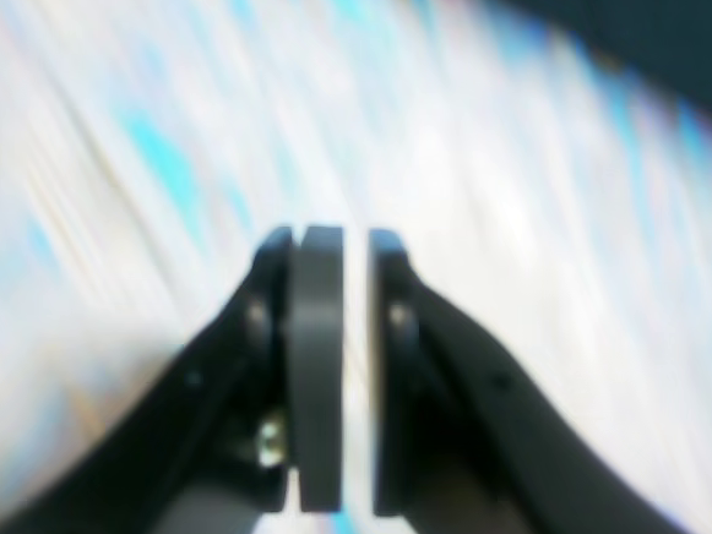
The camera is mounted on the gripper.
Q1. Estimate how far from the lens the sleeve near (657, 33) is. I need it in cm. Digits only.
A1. 23.1

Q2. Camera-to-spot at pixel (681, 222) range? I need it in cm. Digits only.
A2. 21.5

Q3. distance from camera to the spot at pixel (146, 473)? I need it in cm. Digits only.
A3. 6.5

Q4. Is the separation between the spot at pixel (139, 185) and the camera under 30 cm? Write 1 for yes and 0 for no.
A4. 1

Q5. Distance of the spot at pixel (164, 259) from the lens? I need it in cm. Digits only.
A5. 19.8

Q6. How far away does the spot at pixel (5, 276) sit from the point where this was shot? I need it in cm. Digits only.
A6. 19.2

